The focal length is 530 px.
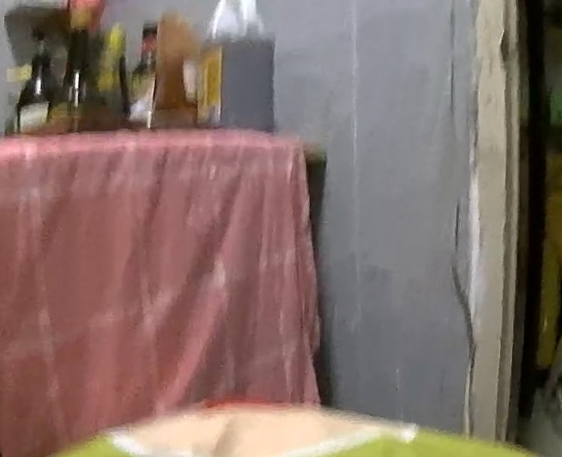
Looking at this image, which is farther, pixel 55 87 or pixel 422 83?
pixel 55 87

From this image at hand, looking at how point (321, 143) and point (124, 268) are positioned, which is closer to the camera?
point (124, 268)

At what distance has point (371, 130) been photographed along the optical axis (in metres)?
0.707

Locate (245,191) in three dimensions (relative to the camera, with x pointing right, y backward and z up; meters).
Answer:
(-0.039, -0.573, 0.040)

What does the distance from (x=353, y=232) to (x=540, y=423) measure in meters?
0.967

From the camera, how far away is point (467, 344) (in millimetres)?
666

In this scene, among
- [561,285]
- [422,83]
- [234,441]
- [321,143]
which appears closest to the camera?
[234,441]

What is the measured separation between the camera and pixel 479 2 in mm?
622

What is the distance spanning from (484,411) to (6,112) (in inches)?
37.11

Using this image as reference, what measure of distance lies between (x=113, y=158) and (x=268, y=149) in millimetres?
226

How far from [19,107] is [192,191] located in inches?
19.31

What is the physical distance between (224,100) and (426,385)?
47.0 cm

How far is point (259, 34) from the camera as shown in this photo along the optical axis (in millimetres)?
646

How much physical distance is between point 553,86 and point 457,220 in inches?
51.31

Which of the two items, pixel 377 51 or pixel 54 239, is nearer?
pixel 54 239

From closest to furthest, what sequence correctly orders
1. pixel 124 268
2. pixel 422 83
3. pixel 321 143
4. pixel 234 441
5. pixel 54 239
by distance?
pixel 234 441, pixel 54 239, pixel 124 268, pixel 422 83, pixel 321 143

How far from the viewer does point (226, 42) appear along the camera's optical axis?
0.628m

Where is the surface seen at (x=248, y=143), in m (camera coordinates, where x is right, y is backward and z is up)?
(-0.038, -0.584, 0.095)

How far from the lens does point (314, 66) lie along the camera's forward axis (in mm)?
743

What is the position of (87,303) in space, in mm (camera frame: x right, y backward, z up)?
(-155, -399, -50)

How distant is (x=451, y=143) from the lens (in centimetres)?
65.6

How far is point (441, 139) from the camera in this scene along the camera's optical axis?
2.172 ft

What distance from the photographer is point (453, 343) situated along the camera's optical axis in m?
0.674
